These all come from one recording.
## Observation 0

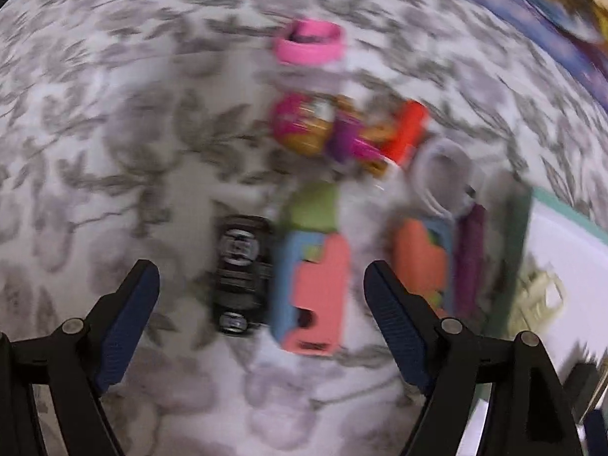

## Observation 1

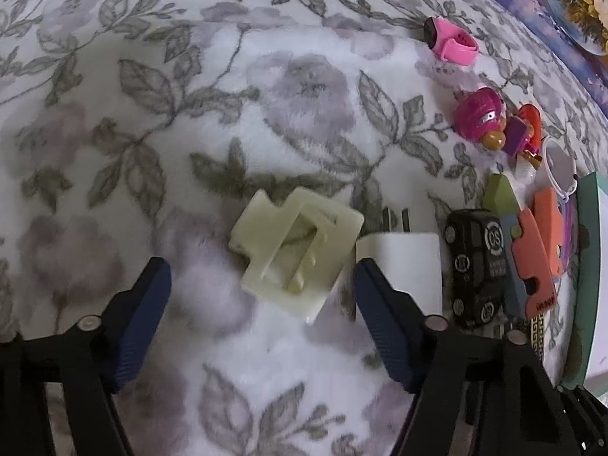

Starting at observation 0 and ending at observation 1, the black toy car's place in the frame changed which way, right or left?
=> right
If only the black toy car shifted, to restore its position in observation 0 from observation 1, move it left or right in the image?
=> left
